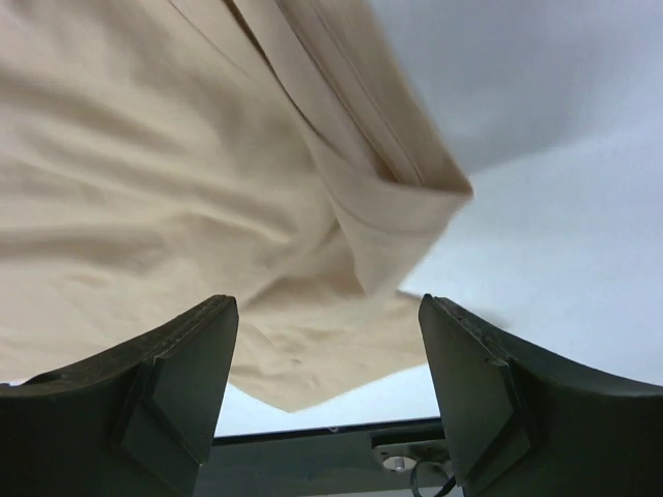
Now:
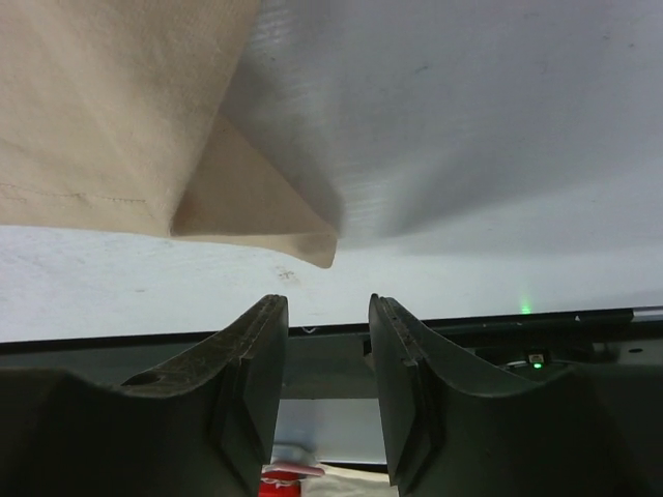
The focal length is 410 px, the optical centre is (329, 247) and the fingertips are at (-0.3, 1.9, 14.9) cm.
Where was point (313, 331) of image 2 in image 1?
[336, 431]
